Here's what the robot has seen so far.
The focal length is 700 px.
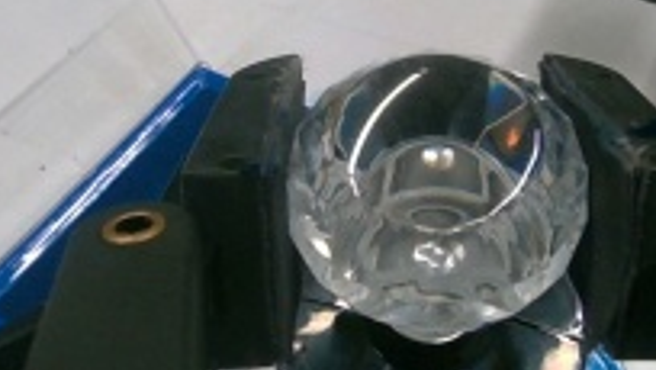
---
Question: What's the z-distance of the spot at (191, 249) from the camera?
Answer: 2.9 inches

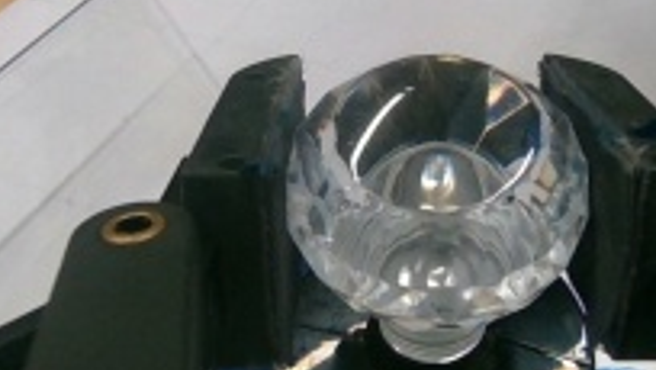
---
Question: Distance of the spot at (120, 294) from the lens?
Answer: 2.7 inches

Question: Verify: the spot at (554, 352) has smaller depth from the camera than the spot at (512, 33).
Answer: yes

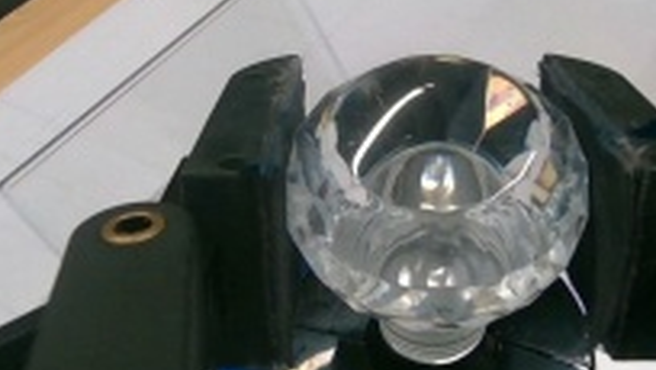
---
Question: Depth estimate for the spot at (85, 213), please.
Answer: 9.4 inches

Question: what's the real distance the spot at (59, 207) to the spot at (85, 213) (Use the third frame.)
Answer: 0.4 inches

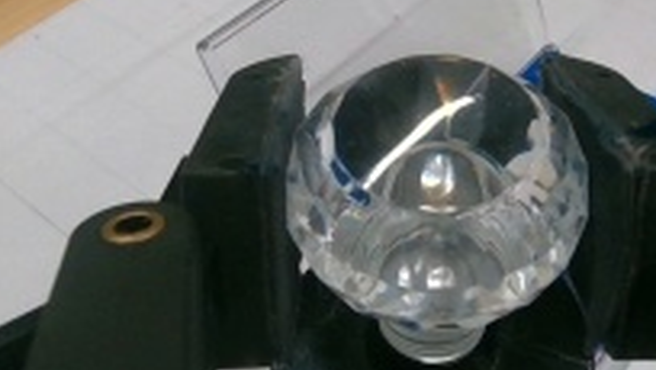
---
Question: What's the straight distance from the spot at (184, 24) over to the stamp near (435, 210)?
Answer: 11.1 inches

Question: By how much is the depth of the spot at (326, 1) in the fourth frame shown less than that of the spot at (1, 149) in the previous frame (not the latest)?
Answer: 6.6 inches

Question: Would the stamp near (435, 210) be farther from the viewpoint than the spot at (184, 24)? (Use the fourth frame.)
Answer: no

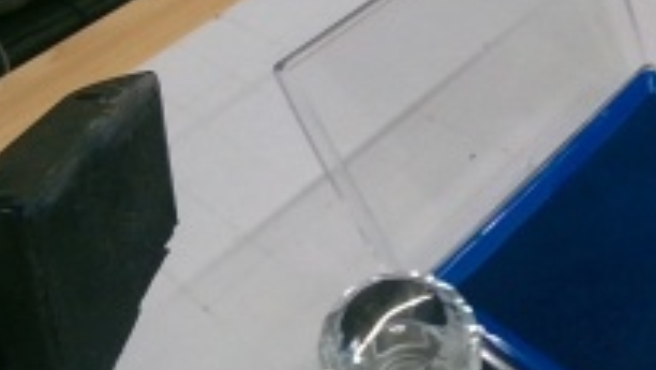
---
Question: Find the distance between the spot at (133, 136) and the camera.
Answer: 3.7 inches

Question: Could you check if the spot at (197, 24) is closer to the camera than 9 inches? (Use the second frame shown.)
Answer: no

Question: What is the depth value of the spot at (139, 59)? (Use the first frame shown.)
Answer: 13.0 inches

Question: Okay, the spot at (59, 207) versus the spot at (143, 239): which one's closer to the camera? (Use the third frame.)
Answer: the spot at (143, 239)

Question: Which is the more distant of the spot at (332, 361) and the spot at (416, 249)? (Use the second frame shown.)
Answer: the spot at (332, 361)

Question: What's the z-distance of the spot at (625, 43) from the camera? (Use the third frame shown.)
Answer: 13.7 inches

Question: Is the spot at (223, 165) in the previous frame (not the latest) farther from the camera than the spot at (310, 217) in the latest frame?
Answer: no

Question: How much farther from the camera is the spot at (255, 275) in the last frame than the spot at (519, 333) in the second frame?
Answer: 5.9 inches

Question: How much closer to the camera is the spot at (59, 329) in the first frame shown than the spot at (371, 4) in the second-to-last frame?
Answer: 6.2 inches

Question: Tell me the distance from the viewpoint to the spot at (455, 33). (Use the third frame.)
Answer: 14.9 inches

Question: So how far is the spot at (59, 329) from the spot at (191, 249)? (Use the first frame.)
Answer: 0.6 inches

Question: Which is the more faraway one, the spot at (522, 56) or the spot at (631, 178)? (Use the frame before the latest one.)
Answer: the spot at (522, 56)

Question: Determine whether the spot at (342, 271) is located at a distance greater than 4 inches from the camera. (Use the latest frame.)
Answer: yes

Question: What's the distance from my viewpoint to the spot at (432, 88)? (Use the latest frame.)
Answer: 8.6 inches

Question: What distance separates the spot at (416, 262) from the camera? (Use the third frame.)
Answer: 3.2 inches

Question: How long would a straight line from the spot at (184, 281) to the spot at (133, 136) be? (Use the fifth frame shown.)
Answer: 6.8 inches

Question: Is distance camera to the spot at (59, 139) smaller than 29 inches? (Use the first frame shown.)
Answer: yes

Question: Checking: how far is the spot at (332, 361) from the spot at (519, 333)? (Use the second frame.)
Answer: 1.1 inches

